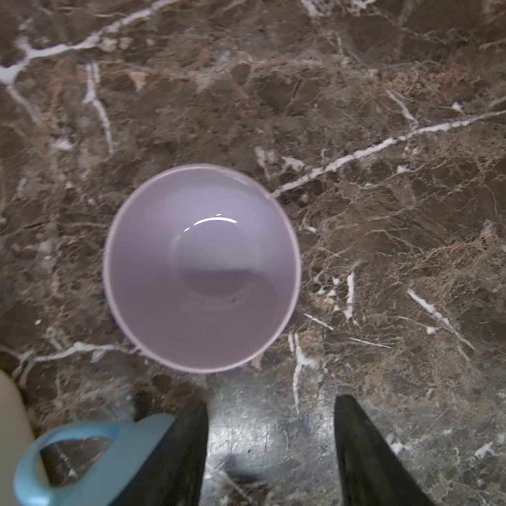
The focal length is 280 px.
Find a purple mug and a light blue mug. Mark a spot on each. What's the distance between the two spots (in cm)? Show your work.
Purple mug: pixel (203, 251), depth ≈ 21.3 cm
Light blue mug: pixel (135, 438), depth ≈ 21.0 cm
Gap across the image ≈ 13.8 cm
Depth gap = 21.3 − 21.0 = 0.3 cm
Straight-line distance = √(gap across the image² + depth gap²) = √(13.8² + 0.3²) = 13.8 cm
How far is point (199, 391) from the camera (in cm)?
25.2
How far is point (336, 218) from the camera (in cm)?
25.1
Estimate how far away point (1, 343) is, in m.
0.239
